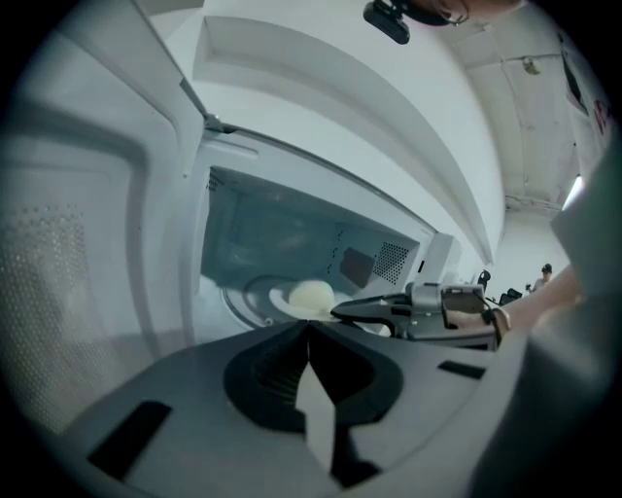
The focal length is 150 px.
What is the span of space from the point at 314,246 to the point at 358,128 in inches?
18.63

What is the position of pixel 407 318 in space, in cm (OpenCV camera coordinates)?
(10.0, 7.2, 12.8)

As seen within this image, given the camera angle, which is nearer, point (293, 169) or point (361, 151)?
point (293, 169)

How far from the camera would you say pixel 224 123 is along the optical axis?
0.248 feet

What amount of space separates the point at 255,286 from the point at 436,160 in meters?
0.979

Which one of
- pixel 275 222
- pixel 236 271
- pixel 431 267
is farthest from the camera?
pixel 275 222

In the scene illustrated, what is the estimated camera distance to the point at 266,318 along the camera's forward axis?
207mm

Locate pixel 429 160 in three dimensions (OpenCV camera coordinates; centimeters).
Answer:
(62.9, -47.7, 58.6)

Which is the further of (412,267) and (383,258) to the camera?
(383,258)

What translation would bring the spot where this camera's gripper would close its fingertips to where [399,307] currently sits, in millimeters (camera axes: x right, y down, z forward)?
(89, 11, 30)

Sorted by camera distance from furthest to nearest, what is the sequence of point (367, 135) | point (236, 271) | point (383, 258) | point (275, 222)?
point (367, 135) → point (275, 222) → point (236, 271) → point (383, 258)

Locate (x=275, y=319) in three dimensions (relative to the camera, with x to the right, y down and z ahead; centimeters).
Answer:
(-5.5, 10.9, 21.0)

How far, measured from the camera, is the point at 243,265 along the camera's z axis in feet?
1.126

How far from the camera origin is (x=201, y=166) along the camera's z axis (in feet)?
0.274

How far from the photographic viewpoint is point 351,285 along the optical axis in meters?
0.325

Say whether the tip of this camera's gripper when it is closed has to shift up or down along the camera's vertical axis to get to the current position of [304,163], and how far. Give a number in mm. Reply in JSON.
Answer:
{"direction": "up", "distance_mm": 122}

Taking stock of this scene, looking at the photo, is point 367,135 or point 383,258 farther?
point 367,135

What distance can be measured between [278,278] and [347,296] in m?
0.167

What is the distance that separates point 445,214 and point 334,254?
970 millimetres

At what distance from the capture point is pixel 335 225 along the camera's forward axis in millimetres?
419

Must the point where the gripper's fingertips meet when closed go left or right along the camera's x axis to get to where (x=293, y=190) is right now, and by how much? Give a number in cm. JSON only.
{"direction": "left", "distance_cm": 2.2}

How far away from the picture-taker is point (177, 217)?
7.7 cm

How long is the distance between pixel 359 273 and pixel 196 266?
0.290 m

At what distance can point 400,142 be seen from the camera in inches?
20.44

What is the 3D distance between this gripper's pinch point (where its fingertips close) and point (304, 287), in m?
0.122

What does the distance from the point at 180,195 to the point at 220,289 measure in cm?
19.1

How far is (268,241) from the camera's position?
36.9 cm
